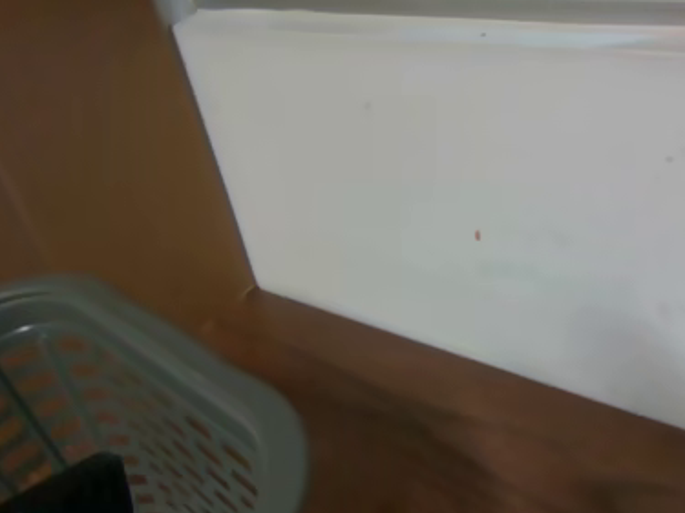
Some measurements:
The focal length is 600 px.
Range to the surface at x=94, y=395 in m? Format: JSON
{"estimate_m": 0.439}

Next: the surface at x=132, y=289 or the surface at x=421, y=440, which is closer to the camera? Format: JSON
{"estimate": "surface at x=421, y=440"}

Give me the range from the camera to the surface at x=94, y=172. Answer in m. Format: JSON
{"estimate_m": 0.625}

In terms of distance to the camera, which is greater: the surface at x=627, y=495 or the surface at x=201, y=41? Format: JSON
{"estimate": "surface at x=201, y=41"}

Work out how far the surface at x=130, y=30 is from the camera's viewpoint. Answer in m. Format: JSON
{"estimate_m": 0.619}

What is the distance between the surface at x=94, y=172 and the surface at x=132, y=289, measured point to point in m? Format: JSON
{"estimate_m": 0.140}

How far is it from the surface at x=94, y=395 over to the surface at x=627, y=495 in m? Format: JSON
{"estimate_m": 0.444}

